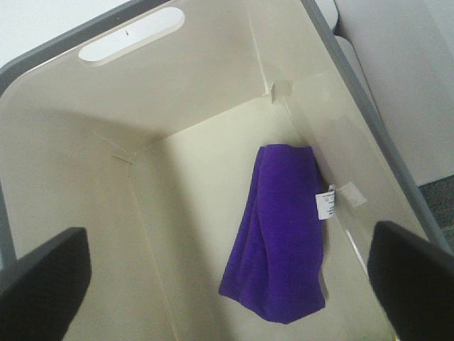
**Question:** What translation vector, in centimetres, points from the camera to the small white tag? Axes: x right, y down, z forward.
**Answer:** (9.9, 4.7, 35.6)

